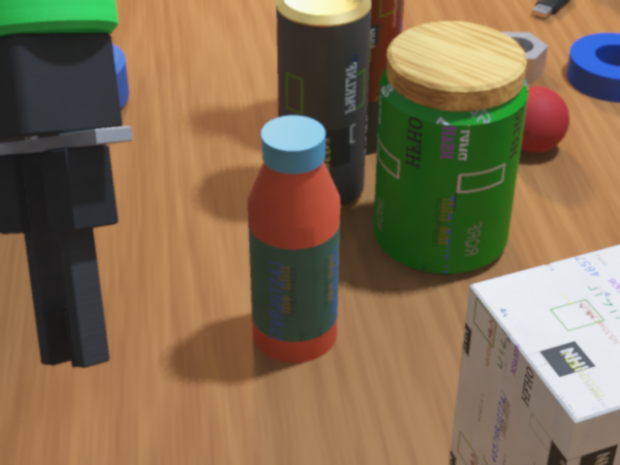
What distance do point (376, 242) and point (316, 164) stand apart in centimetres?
15.2

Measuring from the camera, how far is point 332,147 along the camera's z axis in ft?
2.193

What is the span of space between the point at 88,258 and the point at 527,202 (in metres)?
0.329

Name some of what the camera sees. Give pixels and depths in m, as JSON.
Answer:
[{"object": "USB stick", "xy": [547, 7], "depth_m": 0.902}, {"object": "ball", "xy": [544, 120], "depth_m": 0.724}]

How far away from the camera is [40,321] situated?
0.485 meters

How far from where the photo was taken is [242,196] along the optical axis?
715 millimetres

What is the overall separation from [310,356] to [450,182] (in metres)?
0.118

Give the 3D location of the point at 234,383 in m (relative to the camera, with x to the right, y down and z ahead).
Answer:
(-0.039, 0.077, 0.588)

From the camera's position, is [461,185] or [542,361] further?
[461,185]

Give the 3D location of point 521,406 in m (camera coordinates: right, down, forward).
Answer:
(0.073, 0.060, 0.394)

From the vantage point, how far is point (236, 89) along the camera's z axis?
32.10 inches

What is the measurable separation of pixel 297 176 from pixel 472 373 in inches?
5.91

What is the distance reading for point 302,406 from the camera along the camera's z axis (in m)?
0.575

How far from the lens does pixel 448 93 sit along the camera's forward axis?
57.9 centimetres

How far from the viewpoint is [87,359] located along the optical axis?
18.55 inches

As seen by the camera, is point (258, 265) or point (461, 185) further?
point (461, 185)

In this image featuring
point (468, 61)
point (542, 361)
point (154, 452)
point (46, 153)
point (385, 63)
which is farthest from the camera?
point (385, 63)

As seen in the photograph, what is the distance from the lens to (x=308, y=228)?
21.48 inches
